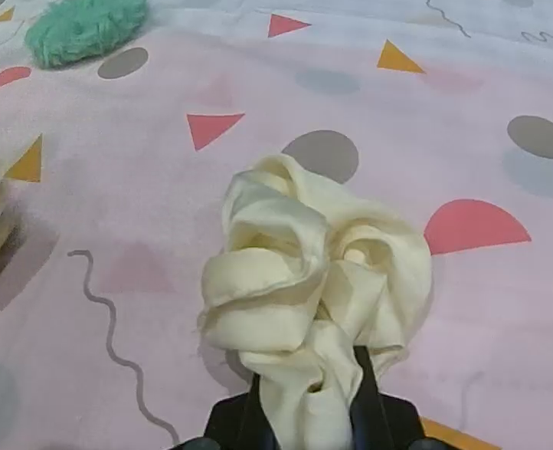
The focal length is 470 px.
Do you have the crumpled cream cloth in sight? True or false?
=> true
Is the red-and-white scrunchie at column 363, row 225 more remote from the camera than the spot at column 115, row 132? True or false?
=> no red-and-white scrunchie visible
